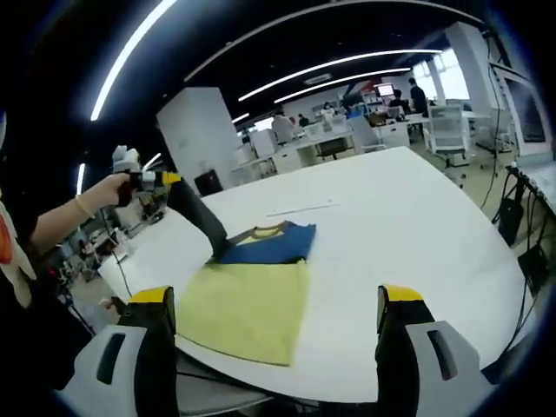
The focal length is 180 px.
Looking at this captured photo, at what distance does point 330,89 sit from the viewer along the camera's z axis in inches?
199.48

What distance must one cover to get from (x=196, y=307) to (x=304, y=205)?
517mm

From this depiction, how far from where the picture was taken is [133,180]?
1.072 ft

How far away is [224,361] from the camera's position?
236 mm

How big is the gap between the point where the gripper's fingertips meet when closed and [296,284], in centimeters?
26.4

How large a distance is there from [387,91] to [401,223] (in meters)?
5.241

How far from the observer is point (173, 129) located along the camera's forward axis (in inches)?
115.93

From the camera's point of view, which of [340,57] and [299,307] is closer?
[299,307]

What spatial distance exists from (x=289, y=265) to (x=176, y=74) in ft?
11.182

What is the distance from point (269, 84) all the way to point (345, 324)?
5.314 m

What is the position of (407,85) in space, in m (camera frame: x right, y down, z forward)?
(4.197, -3.914, 3.712)

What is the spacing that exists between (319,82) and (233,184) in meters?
4.576

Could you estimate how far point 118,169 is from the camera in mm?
310

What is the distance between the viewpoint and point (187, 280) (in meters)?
0.523

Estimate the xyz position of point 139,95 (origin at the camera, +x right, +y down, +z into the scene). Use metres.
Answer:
(-2.327, -1.946, 2.052)

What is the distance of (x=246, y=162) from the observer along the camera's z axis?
285.3cm

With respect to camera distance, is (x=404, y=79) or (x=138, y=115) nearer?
(x=138, y=115)

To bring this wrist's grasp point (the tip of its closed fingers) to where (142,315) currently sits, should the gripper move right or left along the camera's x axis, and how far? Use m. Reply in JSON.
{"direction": "left", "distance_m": 0.078}

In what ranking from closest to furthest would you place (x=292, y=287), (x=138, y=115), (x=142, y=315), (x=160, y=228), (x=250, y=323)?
(x=142, y=315), (x=250, y=323), (x=292, y=287), (x=160, y=228), (x=138, y=115)

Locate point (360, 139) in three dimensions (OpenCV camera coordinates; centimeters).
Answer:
(104.3, -84.0, 195.6)

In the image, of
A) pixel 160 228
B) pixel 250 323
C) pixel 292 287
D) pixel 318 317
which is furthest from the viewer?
pixel 160 228

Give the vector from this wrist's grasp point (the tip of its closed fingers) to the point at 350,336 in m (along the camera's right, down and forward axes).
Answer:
(0.105, 0.142, 0.088)

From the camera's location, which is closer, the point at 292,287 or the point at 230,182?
the point at 292,287

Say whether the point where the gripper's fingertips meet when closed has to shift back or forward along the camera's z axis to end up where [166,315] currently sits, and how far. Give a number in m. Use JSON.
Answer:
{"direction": "back", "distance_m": 0.053}

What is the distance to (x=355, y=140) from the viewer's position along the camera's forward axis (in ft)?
6.760

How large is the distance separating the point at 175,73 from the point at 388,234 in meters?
3.481

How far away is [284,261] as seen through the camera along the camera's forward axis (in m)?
0.443
